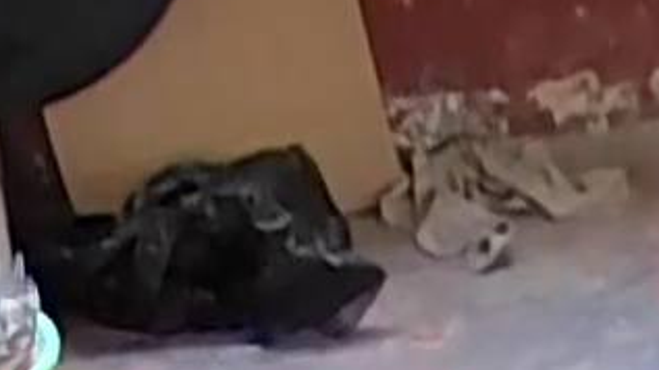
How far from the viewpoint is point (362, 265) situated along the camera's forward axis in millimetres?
1857

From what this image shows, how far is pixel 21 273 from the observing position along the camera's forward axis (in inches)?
51.97

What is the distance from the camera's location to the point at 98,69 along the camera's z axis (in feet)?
7.28

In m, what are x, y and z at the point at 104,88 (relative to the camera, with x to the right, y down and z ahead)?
(-0.316, -0.137, 2.245)

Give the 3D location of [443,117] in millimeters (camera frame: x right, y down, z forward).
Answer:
(164, -97, 2328)

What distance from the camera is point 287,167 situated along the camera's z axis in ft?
6.32

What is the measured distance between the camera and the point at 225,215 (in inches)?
72.89

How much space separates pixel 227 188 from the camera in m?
1.88

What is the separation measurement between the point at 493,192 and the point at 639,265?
275 mm

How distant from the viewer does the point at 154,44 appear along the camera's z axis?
2.17m

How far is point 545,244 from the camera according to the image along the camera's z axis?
81.25 inches

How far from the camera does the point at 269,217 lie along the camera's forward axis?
184.5 cm

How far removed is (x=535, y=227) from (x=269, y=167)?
0.40 m

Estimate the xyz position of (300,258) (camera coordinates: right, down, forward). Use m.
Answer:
(-0.034, 0.085, 1.836)
